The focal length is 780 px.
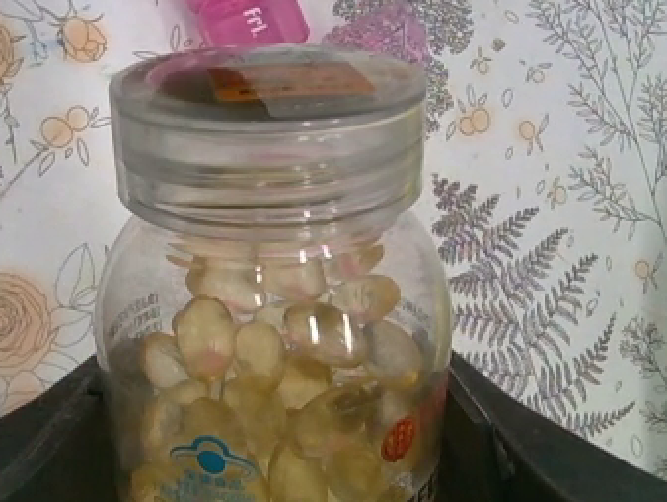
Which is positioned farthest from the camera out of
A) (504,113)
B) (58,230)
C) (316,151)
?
(504,113)

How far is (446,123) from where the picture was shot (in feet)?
1.15

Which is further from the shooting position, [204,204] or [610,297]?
[610,297]

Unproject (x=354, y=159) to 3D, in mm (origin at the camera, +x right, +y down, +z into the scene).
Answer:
(2, -10, 84)

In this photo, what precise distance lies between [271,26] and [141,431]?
0.772 ft

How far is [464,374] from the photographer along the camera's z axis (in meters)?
0.12

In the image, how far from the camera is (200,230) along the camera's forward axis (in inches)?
3.41

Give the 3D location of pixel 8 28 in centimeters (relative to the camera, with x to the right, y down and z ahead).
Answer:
(-12.7, -8.7, 29.6)

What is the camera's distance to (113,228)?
0.999 feet

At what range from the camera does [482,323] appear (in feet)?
1.15

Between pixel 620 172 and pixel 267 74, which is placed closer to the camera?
pixel 267 74

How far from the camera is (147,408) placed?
0.10 metres

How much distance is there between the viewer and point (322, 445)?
0.308 ft

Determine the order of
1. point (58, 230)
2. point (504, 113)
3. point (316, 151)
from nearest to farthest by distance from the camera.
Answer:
point (316, 151) → point (58, 230) → point (504, 113)

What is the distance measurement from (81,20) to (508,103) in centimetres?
19.1

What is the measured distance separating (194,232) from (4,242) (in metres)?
0.23

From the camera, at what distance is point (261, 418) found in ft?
0.30

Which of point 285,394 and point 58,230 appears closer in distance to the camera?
point 285,394

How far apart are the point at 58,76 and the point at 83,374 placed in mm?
214

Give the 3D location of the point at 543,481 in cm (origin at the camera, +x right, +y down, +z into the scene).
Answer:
(2.2, 2.4, 8.1)

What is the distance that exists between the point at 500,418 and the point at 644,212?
1.010 feet

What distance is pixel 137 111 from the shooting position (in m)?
0.09
